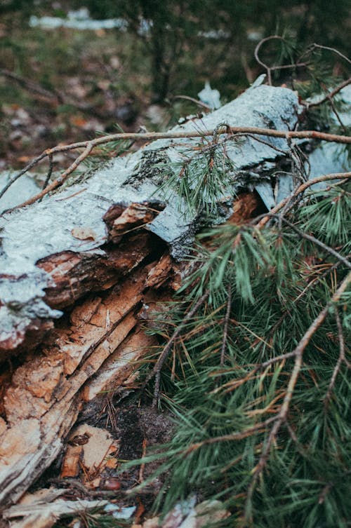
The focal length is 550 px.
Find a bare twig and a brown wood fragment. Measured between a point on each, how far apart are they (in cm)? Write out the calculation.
Bare twig: at (49, 171), depth ≈ 66.8 cm
Brown wood fragment: at (93, 268), depth ≈ 57.0 cm
Offset in the image plane ≈ 13.5 cm
Depth offset = 66.8 - 57.0 = 9.8 cm
Distance = sqrt(offset in the image plane^2 + depth offset^2) = sqrt(13.5^2 + 9.8^2) = 16.7 cm
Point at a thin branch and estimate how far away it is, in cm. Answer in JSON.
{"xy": [169, 346], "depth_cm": 56.6}
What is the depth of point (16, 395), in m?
0.54
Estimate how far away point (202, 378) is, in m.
0.53
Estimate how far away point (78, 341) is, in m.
0.58
